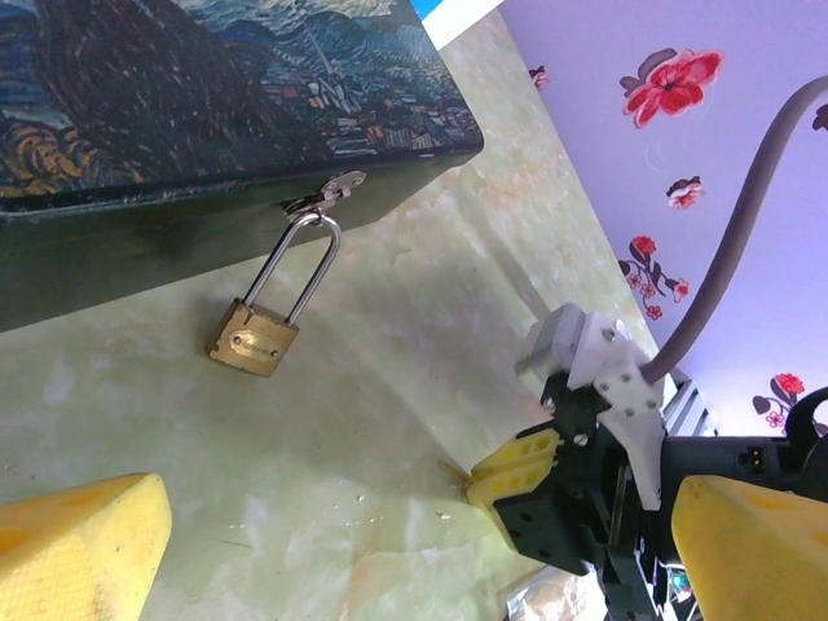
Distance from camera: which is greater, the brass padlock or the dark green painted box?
the brass padlock
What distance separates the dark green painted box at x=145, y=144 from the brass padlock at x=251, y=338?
95 mm
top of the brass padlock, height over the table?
26 mm
